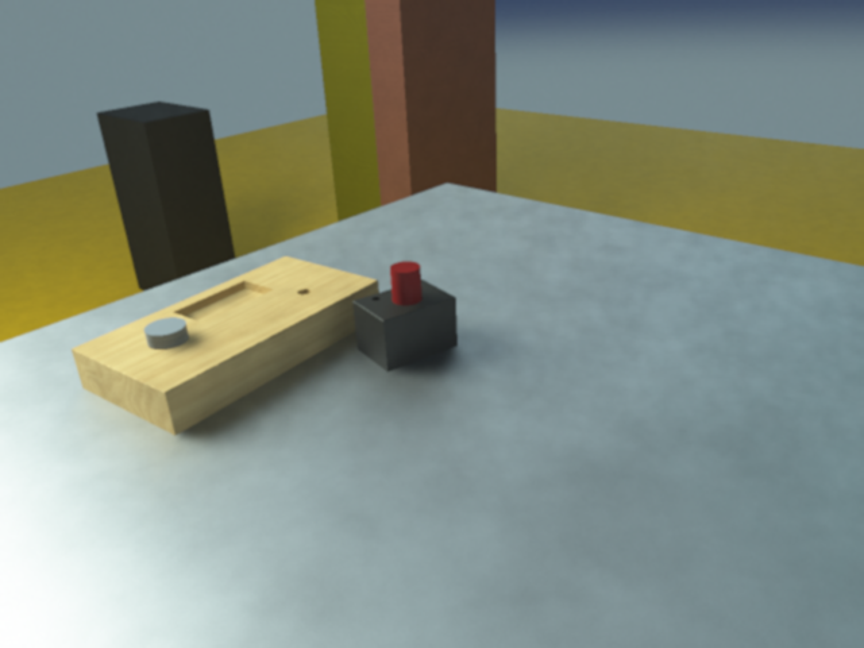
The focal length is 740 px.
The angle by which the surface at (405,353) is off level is 90°.
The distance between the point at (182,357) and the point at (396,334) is 155 mm.
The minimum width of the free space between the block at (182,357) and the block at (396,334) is 24 mm.
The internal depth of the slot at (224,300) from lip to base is 8 mm.
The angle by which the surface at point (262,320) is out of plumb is 90°.
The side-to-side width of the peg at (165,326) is 30 mm.
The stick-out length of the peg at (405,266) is 27 mm.
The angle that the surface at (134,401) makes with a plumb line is 0°.
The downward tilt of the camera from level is 26°.
